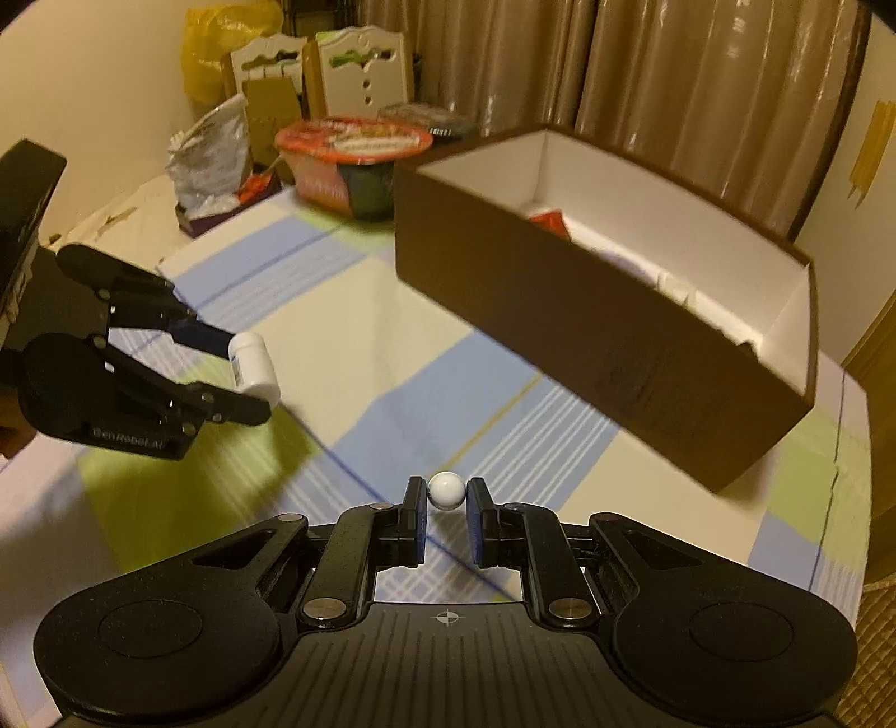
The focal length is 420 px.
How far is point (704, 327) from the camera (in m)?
0.20
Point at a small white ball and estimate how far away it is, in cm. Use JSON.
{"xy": [447, 490], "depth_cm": 13.4}
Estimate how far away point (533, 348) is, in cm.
31.6
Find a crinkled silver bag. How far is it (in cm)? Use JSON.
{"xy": [213, 163], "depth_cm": 90.8}
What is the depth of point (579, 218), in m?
0.47
